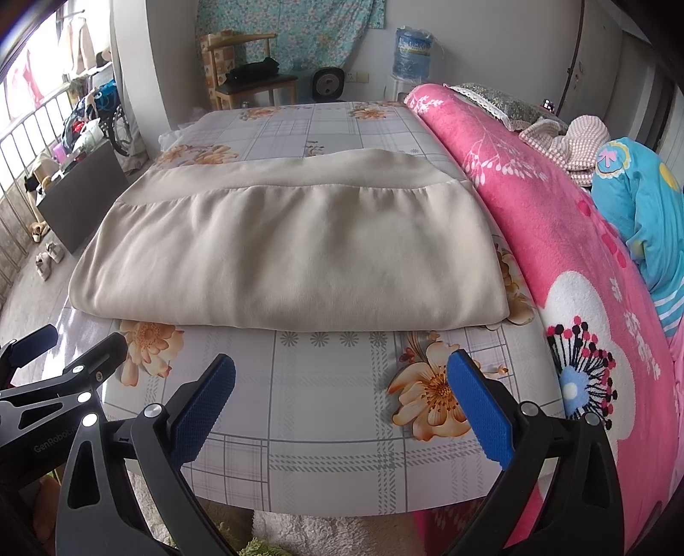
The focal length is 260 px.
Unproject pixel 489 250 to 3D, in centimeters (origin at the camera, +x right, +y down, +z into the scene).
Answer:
(14.3, -3.0, 22.0)

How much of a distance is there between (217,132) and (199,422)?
1.975ft

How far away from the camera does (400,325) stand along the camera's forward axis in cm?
20.2

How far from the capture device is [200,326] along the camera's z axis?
21.6 centimetres

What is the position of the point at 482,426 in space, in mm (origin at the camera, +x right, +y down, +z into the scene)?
(49, 49, 70)

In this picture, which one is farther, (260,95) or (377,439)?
(260,95)

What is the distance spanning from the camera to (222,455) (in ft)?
0.502

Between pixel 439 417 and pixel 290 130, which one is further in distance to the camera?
pixel 290 130

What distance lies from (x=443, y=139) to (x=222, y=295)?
0.529m

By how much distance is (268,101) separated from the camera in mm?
1529

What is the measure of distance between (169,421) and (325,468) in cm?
13.5

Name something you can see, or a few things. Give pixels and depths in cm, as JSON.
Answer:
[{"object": "pink blanket", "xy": [555, 239], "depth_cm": 24.3}, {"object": "beige garment", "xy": [299, 248], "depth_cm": 21.9}]

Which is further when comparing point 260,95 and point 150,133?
point 260,95

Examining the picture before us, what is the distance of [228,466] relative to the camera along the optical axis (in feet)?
0.487

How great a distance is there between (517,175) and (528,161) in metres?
0.128

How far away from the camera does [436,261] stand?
8.86 inches

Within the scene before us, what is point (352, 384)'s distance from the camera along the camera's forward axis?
0.630 ft

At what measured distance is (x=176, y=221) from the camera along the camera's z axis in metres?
0.241
